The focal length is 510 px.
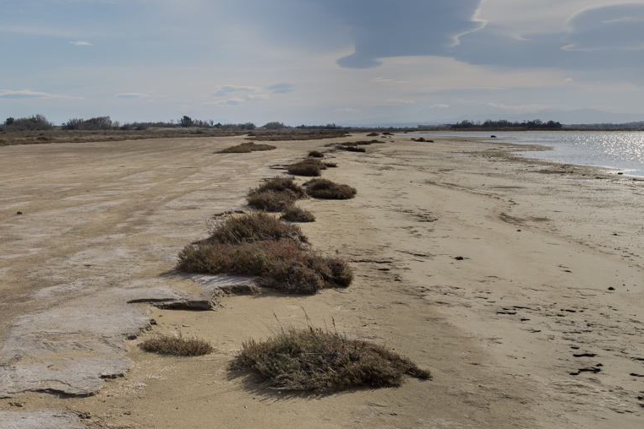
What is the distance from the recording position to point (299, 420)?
11.6ft

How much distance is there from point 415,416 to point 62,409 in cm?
245

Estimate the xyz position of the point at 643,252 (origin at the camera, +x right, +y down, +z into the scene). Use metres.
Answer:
(5.68, 0.68, 9.12)

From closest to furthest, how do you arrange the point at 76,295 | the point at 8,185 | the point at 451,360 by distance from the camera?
the point at 451,360 → the point at 76,295 → the point at 8,185

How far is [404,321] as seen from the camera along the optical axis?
5567 mm

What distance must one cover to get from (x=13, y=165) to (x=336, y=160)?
1605 centimetres

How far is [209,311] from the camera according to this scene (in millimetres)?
5708

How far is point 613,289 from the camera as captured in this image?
6998mm

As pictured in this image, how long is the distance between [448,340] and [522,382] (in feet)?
3.14

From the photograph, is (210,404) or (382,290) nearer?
(210,404)

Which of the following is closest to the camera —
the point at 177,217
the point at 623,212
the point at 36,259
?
the point at 36,259

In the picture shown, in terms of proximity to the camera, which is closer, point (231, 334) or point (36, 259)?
point (231, 334)

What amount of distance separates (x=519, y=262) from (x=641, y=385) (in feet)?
13.6

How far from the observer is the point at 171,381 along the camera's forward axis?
3975 mm

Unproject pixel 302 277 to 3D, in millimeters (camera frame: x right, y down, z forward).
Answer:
(-246, 810, 6524)

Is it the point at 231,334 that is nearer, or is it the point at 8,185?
the point at 231,334

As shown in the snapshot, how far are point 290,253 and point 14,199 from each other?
32.1 ft

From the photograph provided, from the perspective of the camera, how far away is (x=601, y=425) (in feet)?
11.8

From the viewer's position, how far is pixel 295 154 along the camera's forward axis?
102ft

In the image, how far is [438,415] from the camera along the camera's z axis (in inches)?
142

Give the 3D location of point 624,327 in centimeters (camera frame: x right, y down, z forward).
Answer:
(330, 124, 563)

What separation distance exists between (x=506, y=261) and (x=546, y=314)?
2.43 metres

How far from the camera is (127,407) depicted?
11.6ft
